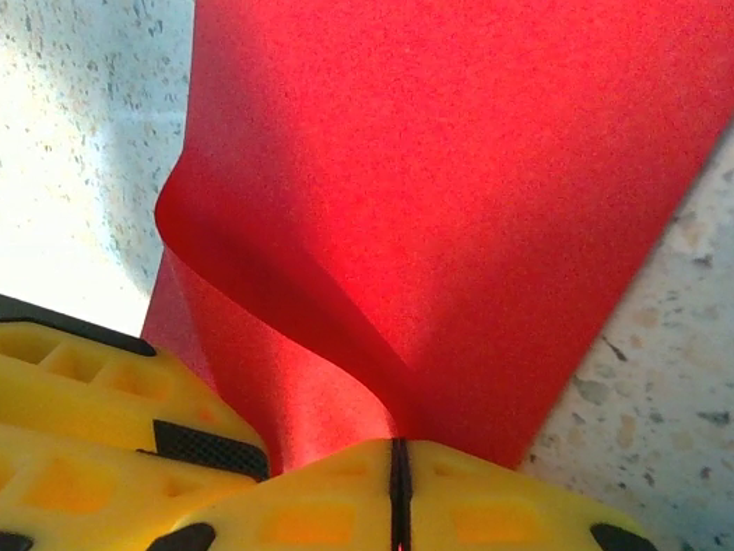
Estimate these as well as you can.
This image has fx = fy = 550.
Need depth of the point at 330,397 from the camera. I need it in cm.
In camera coordinates, the point at 330,397 has a depth of 10.8 centimetres.

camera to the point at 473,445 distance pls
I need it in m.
Seen from the camera, the point at 473,445 lies at a depth of 0.087 metres.

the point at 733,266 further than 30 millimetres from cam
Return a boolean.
True

